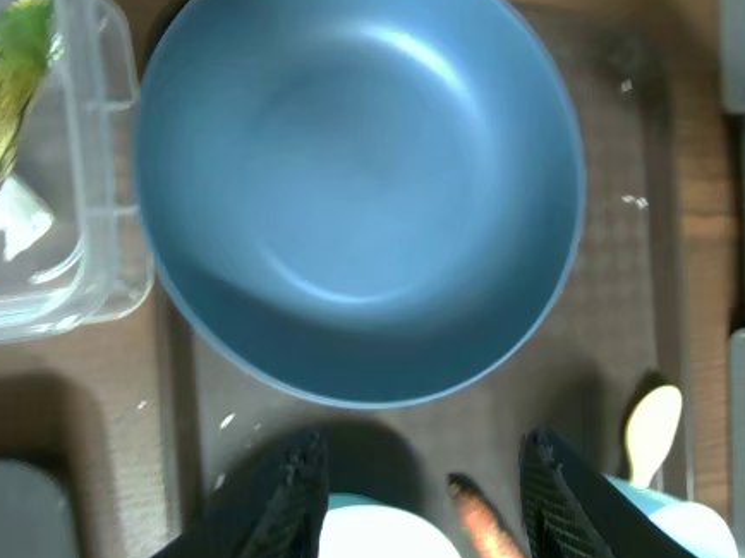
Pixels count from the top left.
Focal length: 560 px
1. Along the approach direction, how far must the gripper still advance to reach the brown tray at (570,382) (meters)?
0.20
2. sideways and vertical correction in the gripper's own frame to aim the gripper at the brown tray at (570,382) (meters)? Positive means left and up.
(-0.09, -0.14)
